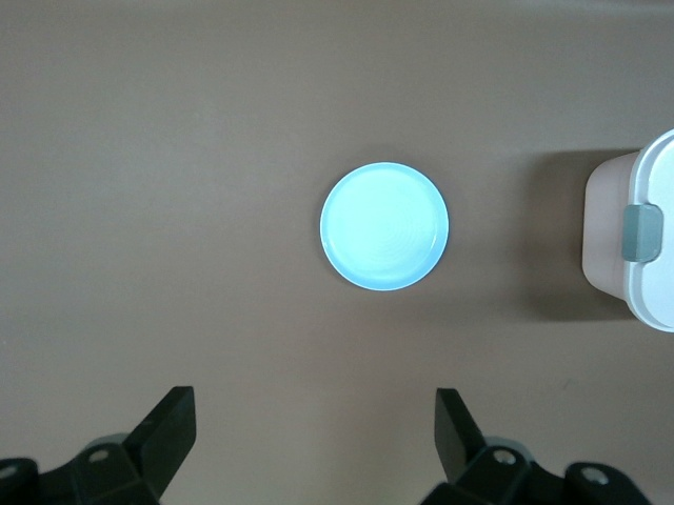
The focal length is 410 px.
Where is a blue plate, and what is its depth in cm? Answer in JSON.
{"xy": [384, 226], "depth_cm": 60.5}
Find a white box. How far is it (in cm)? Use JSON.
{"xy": [653, 246], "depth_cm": 45.4}
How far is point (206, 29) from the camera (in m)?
0.572
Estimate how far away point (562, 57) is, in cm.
58.0
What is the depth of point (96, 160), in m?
0.593
